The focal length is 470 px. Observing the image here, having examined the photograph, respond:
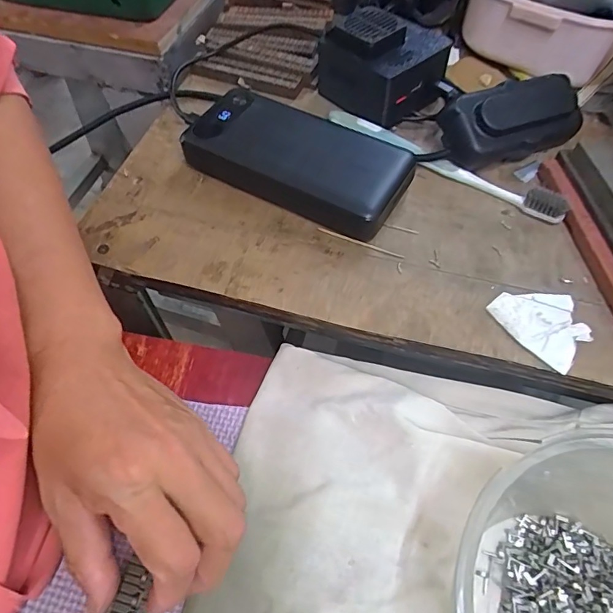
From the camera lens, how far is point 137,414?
211mm

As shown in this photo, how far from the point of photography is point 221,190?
1.100 feet

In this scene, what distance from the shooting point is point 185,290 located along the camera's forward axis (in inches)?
11.77

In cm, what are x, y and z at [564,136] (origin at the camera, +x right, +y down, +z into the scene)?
(18.9, -12.4, 34.0)

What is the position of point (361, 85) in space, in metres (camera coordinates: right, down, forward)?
(0.041, -0.164, 0.345)

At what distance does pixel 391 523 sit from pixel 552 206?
22.1 cm

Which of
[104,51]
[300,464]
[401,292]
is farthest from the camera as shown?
[104,51]

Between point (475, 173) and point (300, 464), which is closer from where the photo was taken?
point (300, 464)

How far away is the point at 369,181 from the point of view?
0.302 m

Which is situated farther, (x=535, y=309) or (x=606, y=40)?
(x=606, y=40)

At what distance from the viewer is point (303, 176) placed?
0.997 ft

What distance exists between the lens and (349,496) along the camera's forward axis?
0.245 meters

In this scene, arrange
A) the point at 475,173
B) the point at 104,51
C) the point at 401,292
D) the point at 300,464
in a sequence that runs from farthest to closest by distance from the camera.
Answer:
the point at 104,51 > the point at 475,173 > the point at 401,292 > the point at 300,464

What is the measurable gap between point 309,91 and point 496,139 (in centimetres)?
16.3

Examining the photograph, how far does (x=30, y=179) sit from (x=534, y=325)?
293mm

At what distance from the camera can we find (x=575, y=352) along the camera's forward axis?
258 millimetres

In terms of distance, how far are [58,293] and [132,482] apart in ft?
0.363

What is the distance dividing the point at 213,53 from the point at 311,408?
320 mm

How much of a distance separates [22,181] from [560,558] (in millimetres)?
341

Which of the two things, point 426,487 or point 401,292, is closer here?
point 426,487

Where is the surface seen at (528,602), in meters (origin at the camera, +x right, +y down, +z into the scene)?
(0.108, 0.144, 0.226)

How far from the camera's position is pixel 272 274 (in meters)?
0.294

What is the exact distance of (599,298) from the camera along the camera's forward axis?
27.8cm
